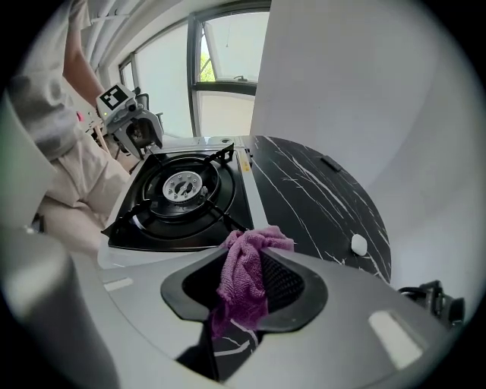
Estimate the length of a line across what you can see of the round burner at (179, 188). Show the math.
True size ≈ 6.9 cm
Edge pixels: (165, 198), (199, 175)
Size in pixels = sqrt((199 - 165)^2 + (198 - 175)^2) = 41 px
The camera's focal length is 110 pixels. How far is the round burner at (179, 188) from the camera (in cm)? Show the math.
Depth = focal length * true size / size in pixels = 110 * 6.9 / 41 = 18.5 cm
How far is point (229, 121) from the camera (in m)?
1.195
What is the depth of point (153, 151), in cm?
24.0
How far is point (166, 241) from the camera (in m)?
0.123
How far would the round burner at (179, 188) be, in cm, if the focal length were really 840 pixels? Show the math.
Depth = focal length * true size / size in pixels = 840 * 6.9 / 41 = 141.4 cm
